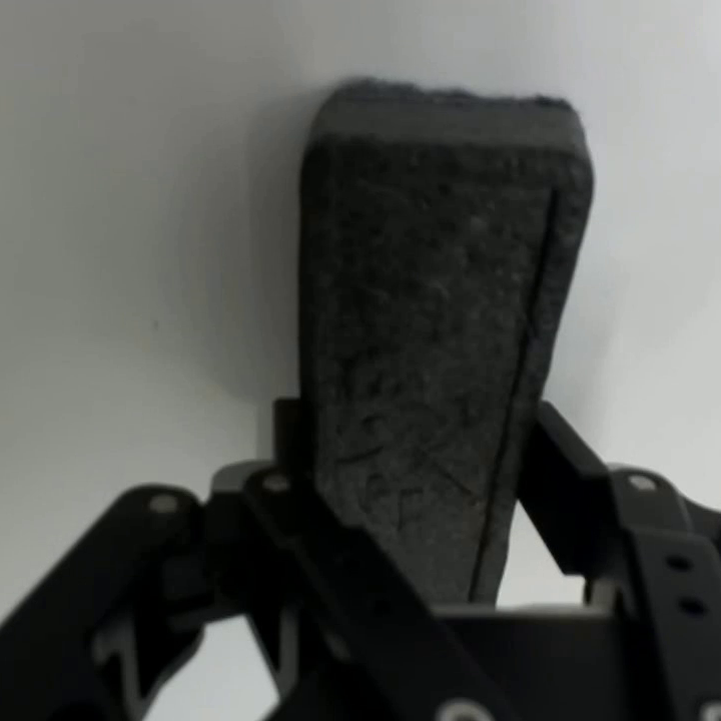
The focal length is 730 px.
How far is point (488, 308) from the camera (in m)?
0.14
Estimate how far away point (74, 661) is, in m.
0.09
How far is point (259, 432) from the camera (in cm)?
18.6
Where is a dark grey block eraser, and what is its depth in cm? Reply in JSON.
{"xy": [446, 173], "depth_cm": 12.6}
